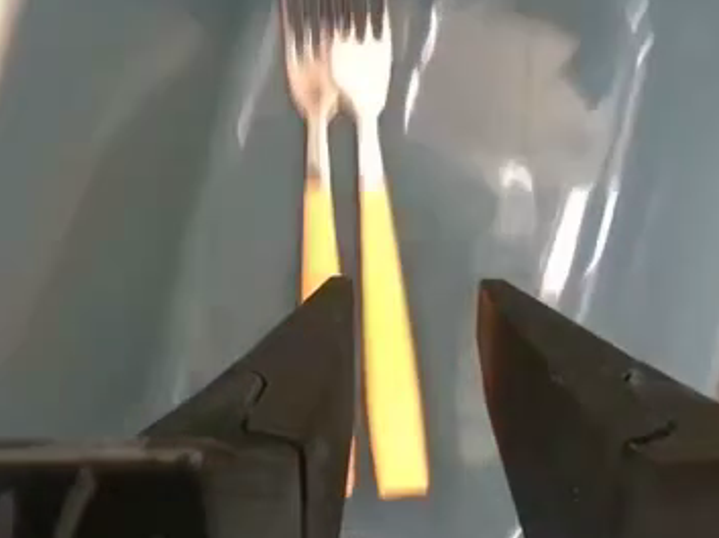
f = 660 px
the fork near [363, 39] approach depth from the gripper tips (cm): 15.4
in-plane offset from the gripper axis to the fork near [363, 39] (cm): left 0.9; up 2.4
